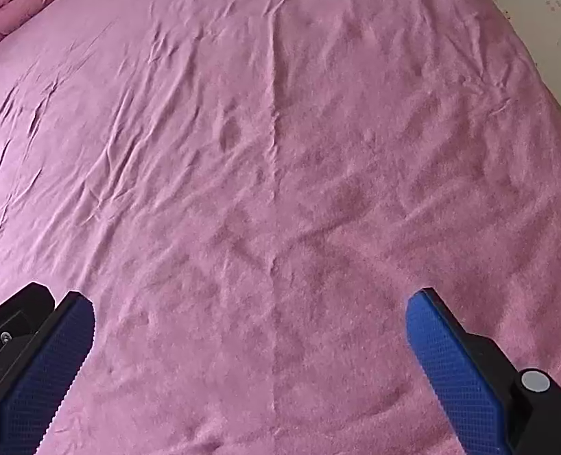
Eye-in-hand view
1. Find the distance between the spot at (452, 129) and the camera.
46 centimeters.
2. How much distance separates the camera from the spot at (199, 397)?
44 centimeters.
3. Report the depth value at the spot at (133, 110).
71 centimeters.
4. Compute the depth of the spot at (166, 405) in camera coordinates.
45 centimeters.
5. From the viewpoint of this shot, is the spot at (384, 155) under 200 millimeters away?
Nope.
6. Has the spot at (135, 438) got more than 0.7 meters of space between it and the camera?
Nope.
